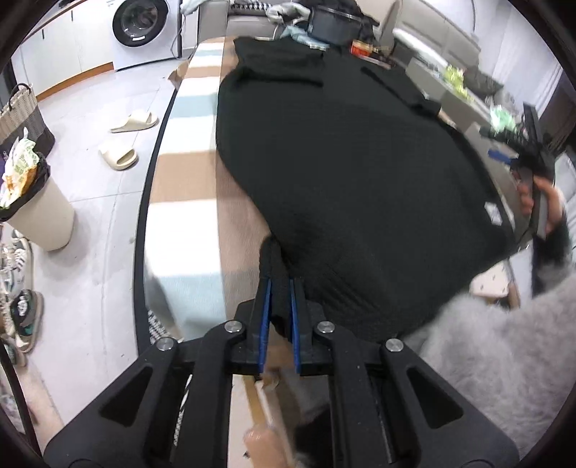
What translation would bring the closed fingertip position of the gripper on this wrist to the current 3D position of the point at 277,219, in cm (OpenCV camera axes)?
(-0.2, -4.3, 6.1)

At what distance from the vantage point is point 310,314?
0.294 feet

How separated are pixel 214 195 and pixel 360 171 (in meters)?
0.175

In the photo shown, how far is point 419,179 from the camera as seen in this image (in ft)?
0.904

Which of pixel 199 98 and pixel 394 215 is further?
pixel 199 98

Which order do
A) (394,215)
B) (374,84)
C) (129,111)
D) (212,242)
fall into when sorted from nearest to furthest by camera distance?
1. (212,242)
2. (394,215)
3. (374,84)
4. (129,111)

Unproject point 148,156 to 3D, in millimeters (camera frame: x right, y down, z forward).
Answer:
(-601, -327, 841)

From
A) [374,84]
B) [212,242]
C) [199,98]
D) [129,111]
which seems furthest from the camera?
[129,111]

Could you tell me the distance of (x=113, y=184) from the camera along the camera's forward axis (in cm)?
74.8

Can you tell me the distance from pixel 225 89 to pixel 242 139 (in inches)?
5.03

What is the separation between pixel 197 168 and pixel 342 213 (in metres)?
0.160

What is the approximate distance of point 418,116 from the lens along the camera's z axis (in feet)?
1.361

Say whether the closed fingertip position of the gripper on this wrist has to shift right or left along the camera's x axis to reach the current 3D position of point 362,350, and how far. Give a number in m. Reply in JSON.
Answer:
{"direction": "right", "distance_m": 0.030}

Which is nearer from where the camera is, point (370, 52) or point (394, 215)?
point (394, 215)

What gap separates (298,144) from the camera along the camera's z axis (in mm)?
263

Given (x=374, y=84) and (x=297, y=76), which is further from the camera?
(x=374, y=84)

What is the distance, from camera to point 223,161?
0.764ft

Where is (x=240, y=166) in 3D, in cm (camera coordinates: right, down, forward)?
(-4.3, -6.7, 23.1)

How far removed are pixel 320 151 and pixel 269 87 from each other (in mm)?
173

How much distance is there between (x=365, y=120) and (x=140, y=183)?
854mm

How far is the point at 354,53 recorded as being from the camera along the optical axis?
897mm

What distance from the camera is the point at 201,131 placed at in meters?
0.255

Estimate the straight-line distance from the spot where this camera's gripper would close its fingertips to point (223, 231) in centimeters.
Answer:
8.8

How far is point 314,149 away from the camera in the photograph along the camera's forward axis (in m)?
0.263

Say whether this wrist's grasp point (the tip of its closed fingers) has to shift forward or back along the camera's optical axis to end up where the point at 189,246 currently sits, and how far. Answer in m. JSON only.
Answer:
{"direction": "forward", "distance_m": 0.051}

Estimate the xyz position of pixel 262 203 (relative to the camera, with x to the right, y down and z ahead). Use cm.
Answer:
(-1.7, -2.3, 20.5)

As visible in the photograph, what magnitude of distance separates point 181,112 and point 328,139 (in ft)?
0.710
